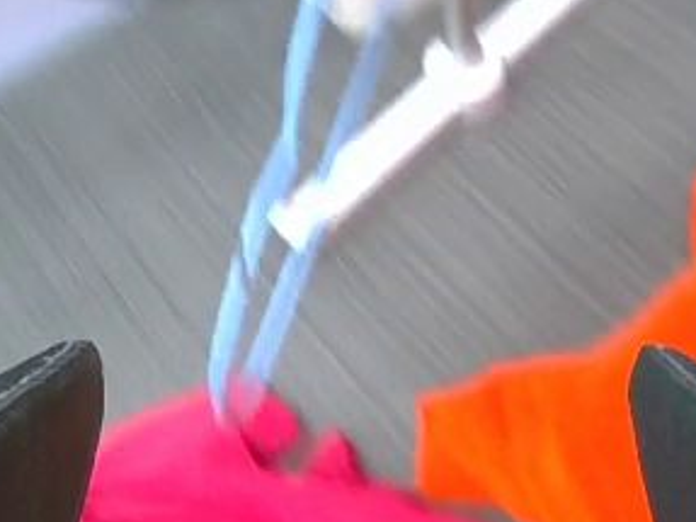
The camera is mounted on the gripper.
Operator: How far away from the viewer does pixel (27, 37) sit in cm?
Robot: 81 cm.
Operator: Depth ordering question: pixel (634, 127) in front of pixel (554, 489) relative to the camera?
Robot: No.
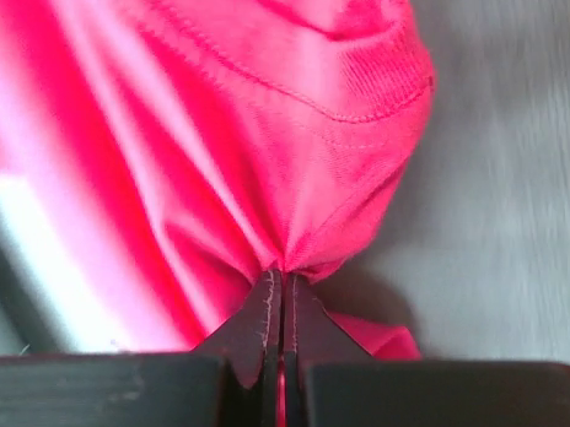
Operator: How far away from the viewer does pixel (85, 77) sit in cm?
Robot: 16 cm.
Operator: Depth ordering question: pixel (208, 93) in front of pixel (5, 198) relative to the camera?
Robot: Yes.
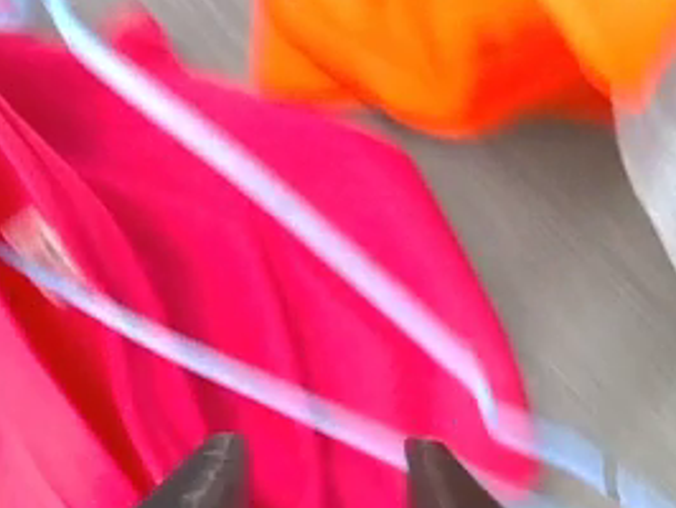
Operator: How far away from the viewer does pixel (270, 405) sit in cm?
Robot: 36 cm.
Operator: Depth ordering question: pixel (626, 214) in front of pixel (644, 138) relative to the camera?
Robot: No.
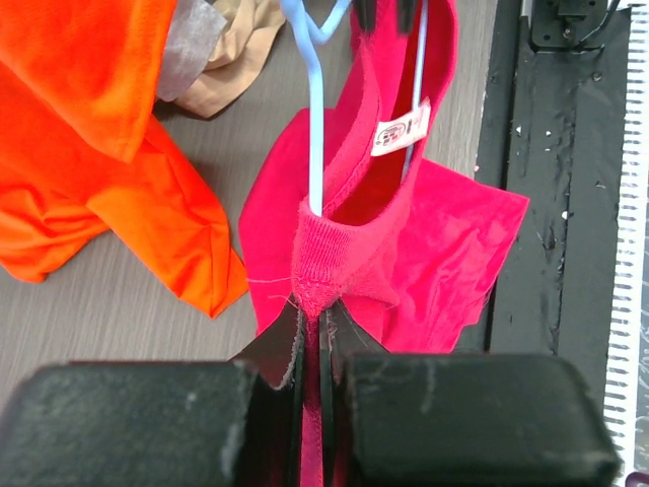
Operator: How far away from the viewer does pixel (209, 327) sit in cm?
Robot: 44 cm.
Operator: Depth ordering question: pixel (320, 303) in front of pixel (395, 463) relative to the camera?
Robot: No.
